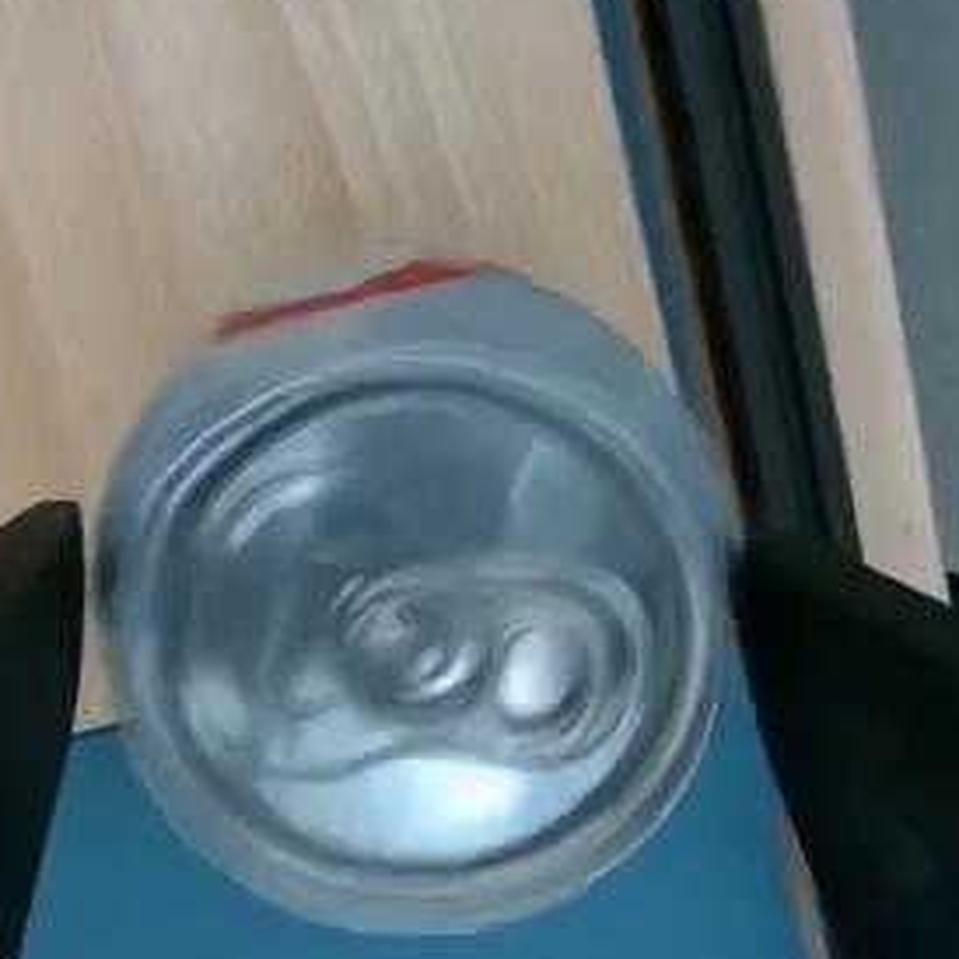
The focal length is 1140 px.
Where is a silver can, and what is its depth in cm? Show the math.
Pixel: (421, 533)
Edge pixels: (113, 661), (734, 536)
Size in pixels = √((734 - 113)² + (661 - 536)²) = 633 px
Real size ≈ 5.9 cm
Distance = focal length × real size / size in pixels = 1140 × 5.9 / 633 = 10.6 cm
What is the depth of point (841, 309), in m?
0.253
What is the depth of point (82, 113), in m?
0.220
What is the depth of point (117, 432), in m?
0.227
